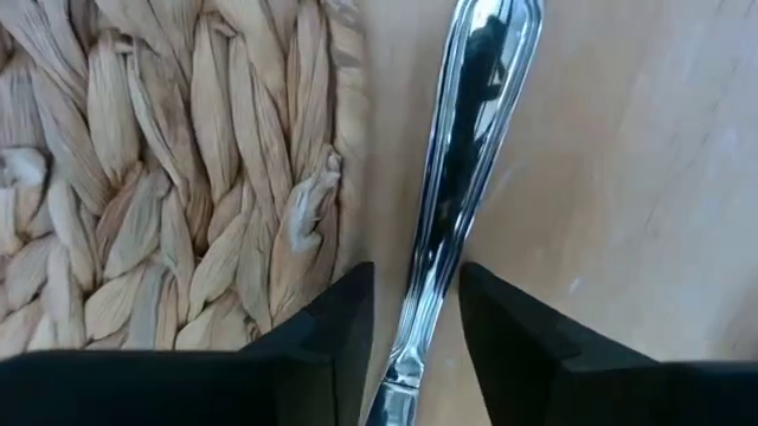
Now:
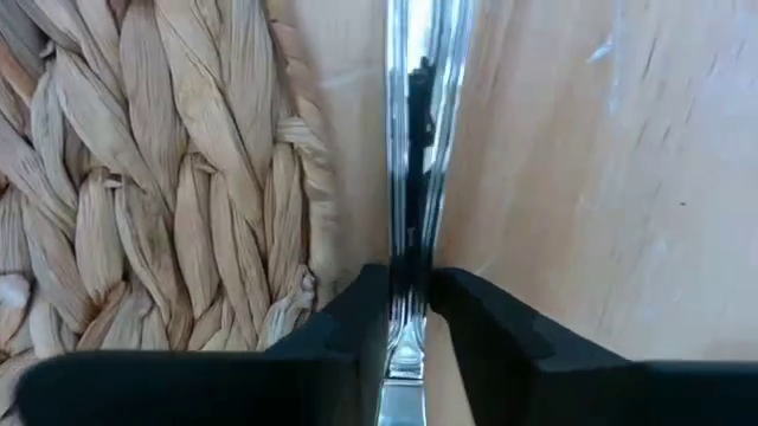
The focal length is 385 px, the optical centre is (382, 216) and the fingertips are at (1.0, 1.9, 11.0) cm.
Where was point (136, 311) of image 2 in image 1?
[154, 193]
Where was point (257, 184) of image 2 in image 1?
[280, 46]
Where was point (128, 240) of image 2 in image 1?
[143, 113]
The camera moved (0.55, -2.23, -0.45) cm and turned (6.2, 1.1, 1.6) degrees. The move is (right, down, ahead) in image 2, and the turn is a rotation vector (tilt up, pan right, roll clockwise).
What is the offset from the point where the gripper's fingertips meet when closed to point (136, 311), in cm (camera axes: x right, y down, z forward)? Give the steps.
Match in image 1: (154, 193)
Lens distortion: small
Without the rotation = (154, 193) rotated by (-6.2, -1.1, -1.6) degrees = (144, 241)
Shift in y = 241 − 311 = -70 px
Pixels from centre = 241 − 216 = 25 px
Depth = (focal length × move down − pixels from centre × move ahead) ÷ shift = (385 × (-2.23) − 25 × (-0.45)) ÷ (-70) = (-858.55 − (-11.25)) ÷ (-70) = -847.3 ÷ (-70) = 12.1 cm
Right of the camera = (x − centre x) × depth ÷ focal length = (136 − 382) × 12.1 ÷ 385 = -7.7 cm
Down from the camera = (y − centre y) × depth ÷ focal length = (311 − 216) × 12.1 ÷ 385 = 3.0 cm
From the fingertips = (right, down, depth) − fingertips = (-7.7, 3.0, 12.1) − (1.0, 1.9, 11.0) = (-8.7, 1.1, 1.1) cm
Between the fingers? no
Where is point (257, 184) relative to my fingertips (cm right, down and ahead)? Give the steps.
Match in image 1: (280, 46)
Lens distortion: small
Without the rotation = (280, 46) rotated by (-6.2, -1.1, -1.6) degrees = (272, 96)
Shift in y = 96 − 184 = -88 px
Pixels from centre = 96 − 216 = -120 px
Depth = (focal length × move down − pixels from centre × move ahead) ÷ shift = (385 × (-2.23) − (-120) × (-0.45)) ÷ (-88) = (-858.55 − 54) ÷ (-88) = -912.55 ÷ (-88) = 10.4 cm
Right of the camera = (x − centre x) × depth ÷ focal length = (257 − 382) × 10.4 ÷ 385 = -3.4 cm
Down from the camera = (y − centre y) × depth ÷ focal length = (184 − 216) × 10.4 ÷ 385 = -0.9 cm
From the fingertips = (right, down, depth) − fingertips = (-3.4, -0.9, 10.4) − (1.0, 1.9, 11.0) = (-4.4, -2.8, -0.6) cm
Between the fingers? no
